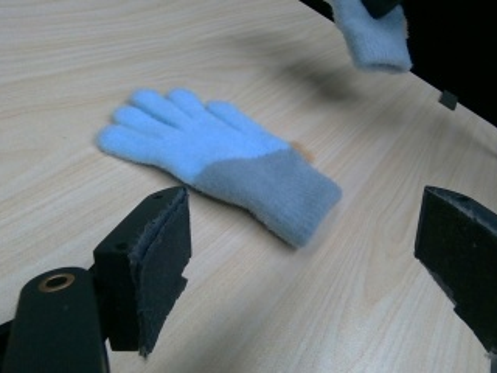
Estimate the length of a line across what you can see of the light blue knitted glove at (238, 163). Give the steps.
Physical size ≈ 13.1 cm
Edge pixels: (124, 106), (330, 209)
Apparent size = √((330 − 124)² + (209 − 106)²) = 230 px
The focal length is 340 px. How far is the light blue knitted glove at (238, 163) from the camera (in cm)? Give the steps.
Depth = focal length × physical size / apparent size = 340 × 13.1 / 230 = 19.4 cm
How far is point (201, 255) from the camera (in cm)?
15.5
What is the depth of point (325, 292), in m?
0.165
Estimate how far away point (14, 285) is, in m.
0.120
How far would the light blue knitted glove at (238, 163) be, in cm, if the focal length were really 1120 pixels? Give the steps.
Depth = focal length × physical size / apparent size = 1120 × 13.1 / 230 = 63.8 cm
